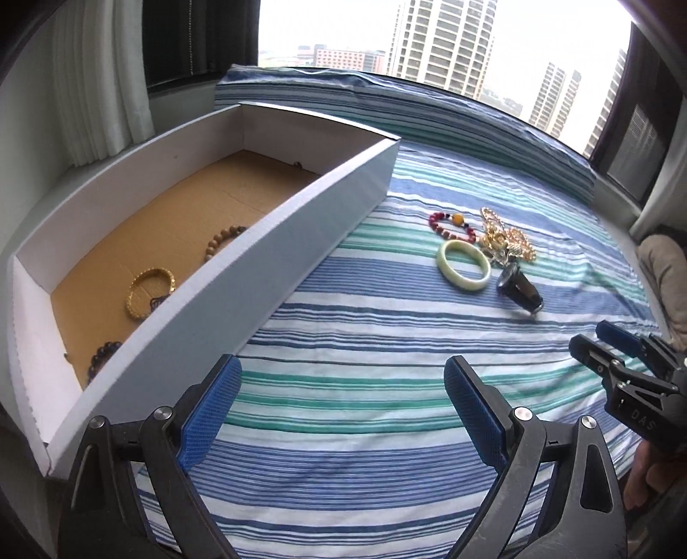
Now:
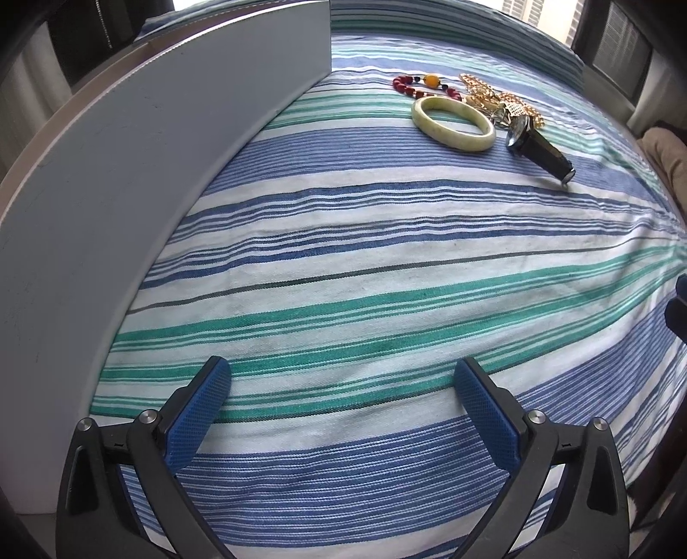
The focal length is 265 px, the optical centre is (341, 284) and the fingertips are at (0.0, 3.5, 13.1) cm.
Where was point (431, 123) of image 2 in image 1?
[447, 268]
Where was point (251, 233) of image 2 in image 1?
[330, 329]
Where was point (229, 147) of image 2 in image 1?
[317, 260]
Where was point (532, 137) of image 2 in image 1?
[514, 284]
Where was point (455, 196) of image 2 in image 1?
[450, 325]
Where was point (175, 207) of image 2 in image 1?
[280, 297]
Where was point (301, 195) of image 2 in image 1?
[361, 311]
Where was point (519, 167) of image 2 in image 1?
[501, 303]
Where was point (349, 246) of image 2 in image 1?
[385, 349]
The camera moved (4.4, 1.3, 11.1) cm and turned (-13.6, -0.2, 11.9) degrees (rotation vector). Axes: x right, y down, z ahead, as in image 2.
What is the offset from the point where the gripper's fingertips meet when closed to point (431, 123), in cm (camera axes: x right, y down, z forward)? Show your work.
Match in image 1: (447, 268)
Lens distortion: too large to triangulate
Depth by eye ≈ 17.3 cm
Right of the camera ≈ 7.1 cm
Down from the camera ≈ -12.7 cm
Offset = (right, down, depth) - fingertips = (7.1, -12.7, 17.3) - (0.0, 3.5, 13.1) = (7.1, -16.2, 4.2) cm
Would the fingertips close on that exact spot? no
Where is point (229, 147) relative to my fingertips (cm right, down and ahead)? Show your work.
Match in image 1: (317, 260)
Lens distortion: too large to triangulate
Depth by eye ≈ 16.1 cm
Right of the camera ≈ -8.1 cm
Down from the camera ≈ -10.0 cm
Offset = (right, down, depth) - fingertips = (-8.1, -10.0, 16.1) - (0.0, 3.5, 13.1) = (-8.1, -13.5, 3.0) cm
Would the fingertips close on that exact spot? no
